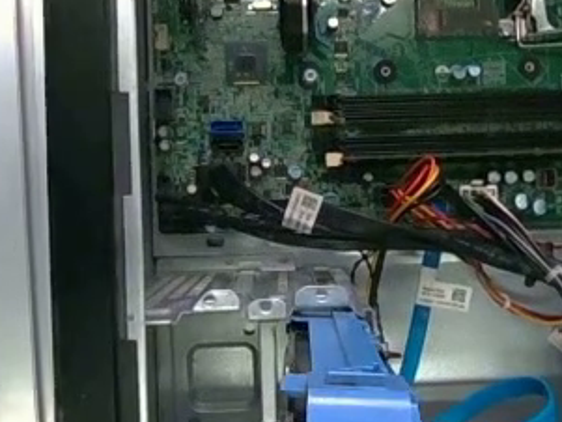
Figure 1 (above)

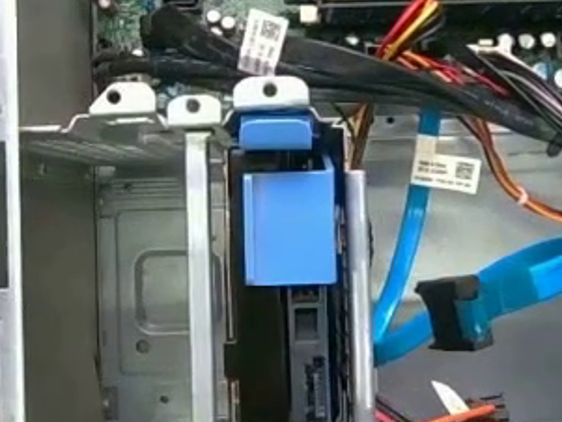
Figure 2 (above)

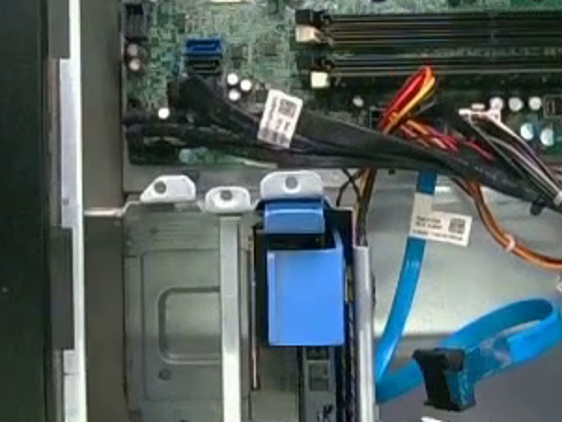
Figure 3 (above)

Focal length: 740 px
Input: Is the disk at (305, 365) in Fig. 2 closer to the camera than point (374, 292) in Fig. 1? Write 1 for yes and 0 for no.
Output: 1
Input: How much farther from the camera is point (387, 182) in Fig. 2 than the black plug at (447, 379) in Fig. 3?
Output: 15.0 cm.
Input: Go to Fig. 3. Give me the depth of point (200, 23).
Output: 34.7 cm.
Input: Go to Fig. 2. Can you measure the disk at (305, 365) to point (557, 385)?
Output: 19.6 cm.
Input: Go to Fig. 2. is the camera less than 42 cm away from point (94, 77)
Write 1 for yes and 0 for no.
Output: 1
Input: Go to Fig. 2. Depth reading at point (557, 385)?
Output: 33.0 cm.
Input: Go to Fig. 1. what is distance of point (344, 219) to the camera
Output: 30.9 cm.
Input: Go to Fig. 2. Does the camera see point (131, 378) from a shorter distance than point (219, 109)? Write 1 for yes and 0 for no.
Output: 0
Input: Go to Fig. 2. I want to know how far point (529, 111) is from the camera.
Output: 25.8 cm.
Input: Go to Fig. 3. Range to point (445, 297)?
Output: 36.4 cm.
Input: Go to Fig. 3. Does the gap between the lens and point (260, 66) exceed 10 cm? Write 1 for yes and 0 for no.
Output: 1
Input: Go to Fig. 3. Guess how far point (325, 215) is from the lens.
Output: 21.5 cm.
